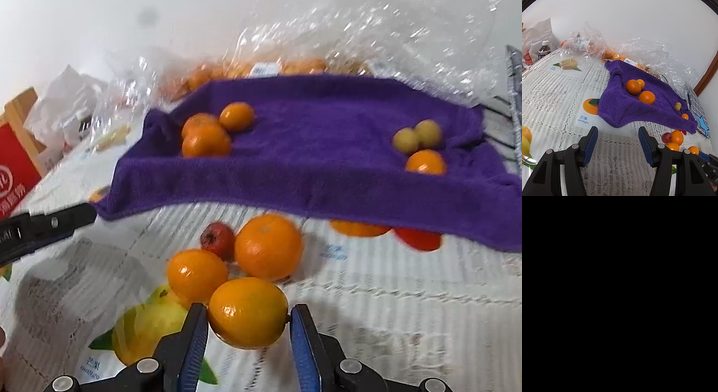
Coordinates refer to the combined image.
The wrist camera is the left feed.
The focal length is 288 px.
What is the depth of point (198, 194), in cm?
23.2
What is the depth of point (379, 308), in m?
0.143
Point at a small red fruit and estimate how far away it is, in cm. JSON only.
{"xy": [217, 238], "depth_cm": 17.8}
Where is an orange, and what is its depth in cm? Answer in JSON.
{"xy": [247, 313], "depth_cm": 11.1}
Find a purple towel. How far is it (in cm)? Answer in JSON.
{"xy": [314, 164], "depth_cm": 17.8}
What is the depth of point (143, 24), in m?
0.473
